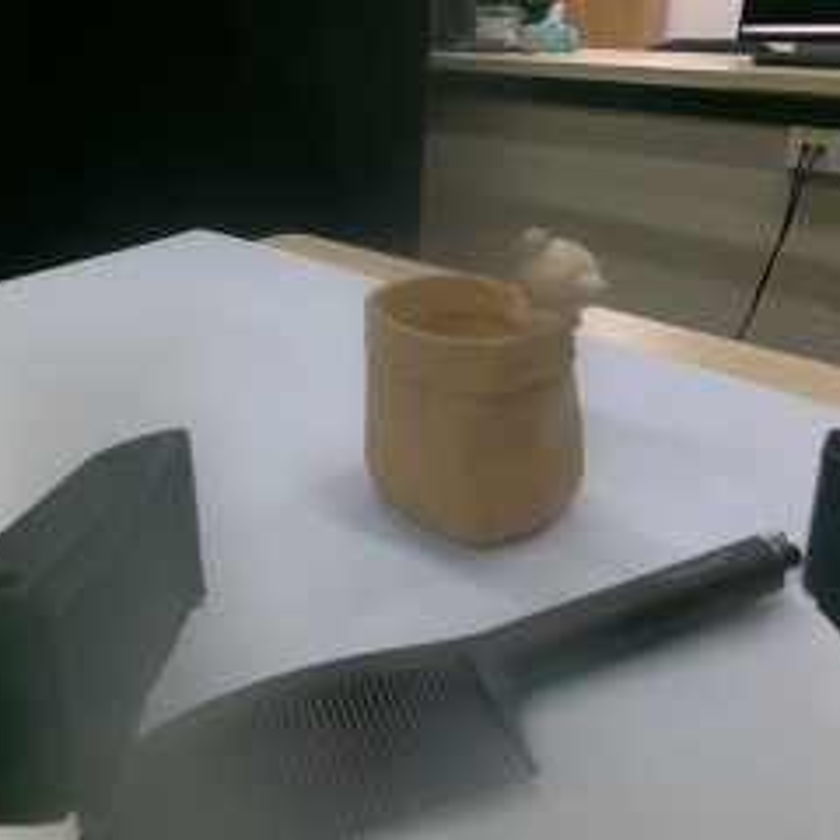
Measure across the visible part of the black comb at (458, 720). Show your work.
Actual span: about 4.0 cm
Opposite edges: (436, 644), (480, 792)
Apparent span = sqrt((480 - 436)^2 + (792 - 644)^2) = 154 px
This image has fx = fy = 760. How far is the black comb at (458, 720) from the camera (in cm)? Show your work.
Depth = focal length * actual span / apparent span = 760 * 4.0 / 154 = 19.7 cm
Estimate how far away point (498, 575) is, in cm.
26.0
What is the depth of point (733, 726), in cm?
20.5
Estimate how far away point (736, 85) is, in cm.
118.9
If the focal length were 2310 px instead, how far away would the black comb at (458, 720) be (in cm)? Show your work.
Depth = focal length * actual span / apparent span = 2310 * 4.0 / 154 = 60.0 cm
